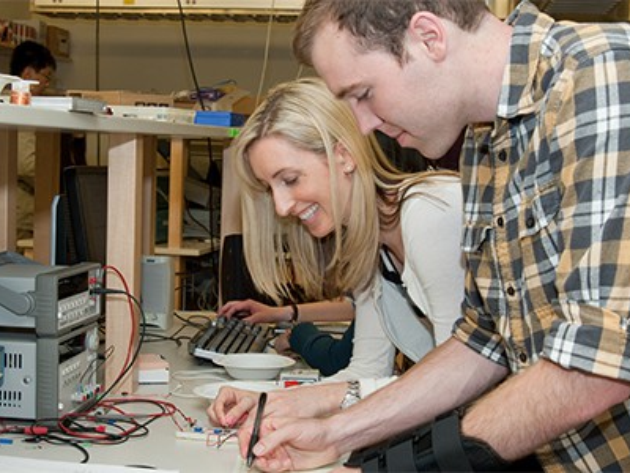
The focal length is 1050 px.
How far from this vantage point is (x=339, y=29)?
4.06ft

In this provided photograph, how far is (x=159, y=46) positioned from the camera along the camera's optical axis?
7316 millimetres

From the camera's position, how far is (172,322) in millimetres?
2856

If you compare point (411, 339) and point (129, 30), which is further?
point (129, 30)

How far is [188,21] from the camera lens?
663 cm

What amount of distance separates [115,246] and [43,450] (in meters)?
0.50

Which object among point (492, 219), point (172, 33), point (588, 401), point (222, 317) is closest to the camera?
point (588, 401)

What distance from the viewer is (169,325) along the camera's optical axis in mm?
2788

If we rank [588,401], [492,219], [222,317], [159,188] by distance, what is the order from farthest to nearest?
[159,188] > [222,317] > [492,219] > [588,401]

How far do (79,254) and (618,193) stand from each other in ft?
4.80

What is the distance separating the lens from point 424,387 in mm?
1567

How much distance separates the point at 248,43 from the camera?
285 inches

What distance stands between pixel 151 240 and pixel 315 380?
3.13ft

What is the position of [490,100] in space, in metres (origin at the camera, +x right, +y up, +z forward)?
(0.20, 0.16, 1.22)

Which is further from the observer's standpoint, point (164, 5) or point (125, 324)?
point (164, 5)

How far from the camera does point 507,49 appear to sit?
1194 mm

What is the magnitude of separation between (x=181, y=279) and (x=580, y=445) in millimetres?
2507

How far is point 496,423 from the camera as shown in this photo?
1.18m

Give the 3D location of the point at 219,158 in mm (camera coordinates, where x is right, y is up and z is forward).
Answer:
(-532, 435, 5850)

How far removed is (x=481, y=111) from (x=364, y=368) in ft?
3.23

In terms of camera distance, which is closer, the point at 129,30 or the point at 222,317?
the point at 222,317

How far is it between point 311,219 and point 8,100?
693 millimetres

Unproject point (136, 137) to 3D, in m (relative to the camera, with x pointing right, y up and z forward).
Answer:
(-0.34, 0.19, 1.98)
